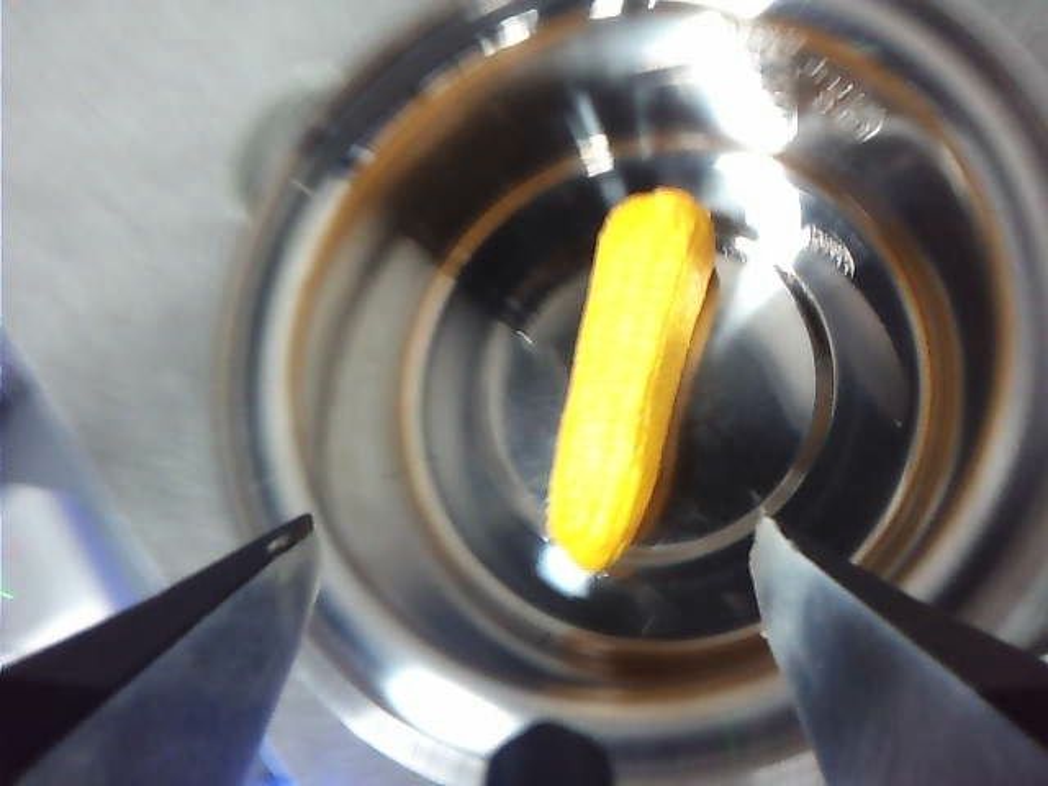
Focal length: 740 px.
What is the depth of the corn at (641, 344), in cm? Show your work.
True size ~ 13.1 cm
Endpoints: (594, 574), (673, 189)
Apparent size = sqrt((673 - 594)**2 + (574 - 189)**2) = 393 px
Depth = focal length * true size / apparent size = 740 * 13.1 / 393 = 24.7 cm
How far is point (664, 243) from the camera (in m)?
0.246
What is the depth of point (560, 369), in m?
0.290
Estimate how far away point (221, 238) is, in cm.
41.5
